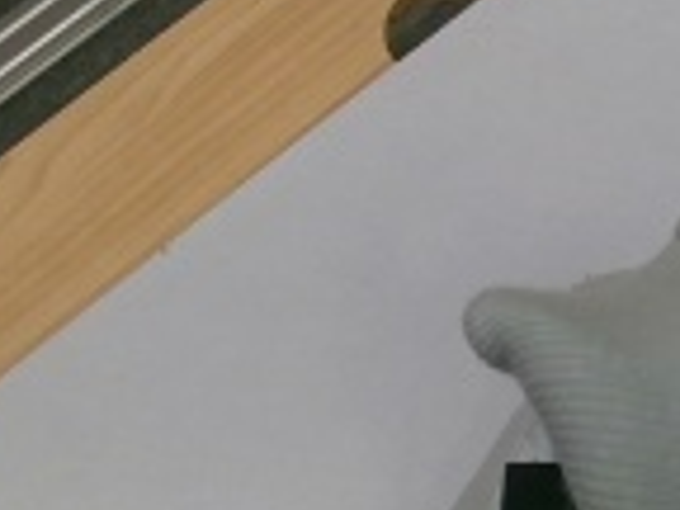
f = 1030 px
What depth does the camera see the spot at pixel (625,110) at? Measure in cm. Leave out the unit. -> 38.5
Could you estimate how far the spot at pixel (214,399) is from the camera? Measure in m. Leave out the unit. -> 0.391
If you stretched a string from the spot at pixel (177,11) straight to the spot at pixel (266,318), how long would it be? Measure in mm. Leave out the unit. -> 981
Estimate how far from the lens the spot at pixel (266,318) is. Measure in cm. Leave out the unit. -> 39.6
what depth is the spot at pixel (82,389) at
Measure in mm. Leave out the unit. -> 408
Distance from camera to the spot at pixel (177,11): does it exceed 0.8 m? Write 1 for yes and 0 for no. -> 1
